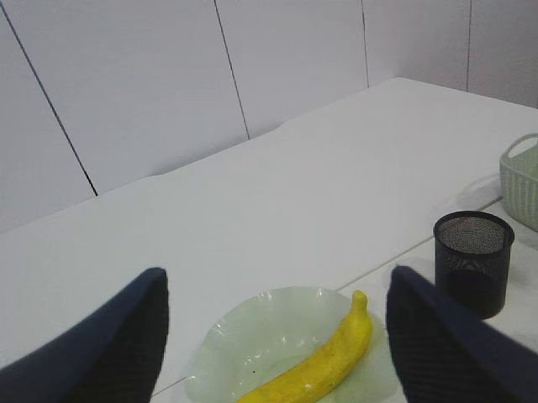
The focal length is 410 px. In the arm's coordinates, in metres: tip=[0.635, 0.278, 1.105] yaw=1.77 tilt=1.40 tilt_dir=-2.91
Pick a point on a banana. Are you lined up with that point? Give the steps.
Banana: at (319, 365)
Where the gripper would land if it went straight down: below the picture
Gap right in the picture ≈ -0.008 m
Gap up in the picture ≈ 0.198 m
Picture right, in the arm's axes = (cos(yaw), sin(yaw)) = (cos(1.77), sin(1.77)) = (-0.198, 0.980)
Picture up, in the arm's axes = (-sin(yaw), cos(yaw)) = (-0.980, -0.198)
Move = gap right × picture right + gap up × picture up = -0.008 × (-0.198, 0.980) + 0.198 × (-0.980, -0.198) = (-0.192, -0.047) m
Goal = tip + move = (0.635, 0.278) + (-0.192, -0.047) = (0.443, 0.231) m
Length of the move = √((-0.192)² + (-0.047)²) = 0.198 m
Lined up (within 0.02 m)? 0.198 ≥ 0.02, so no
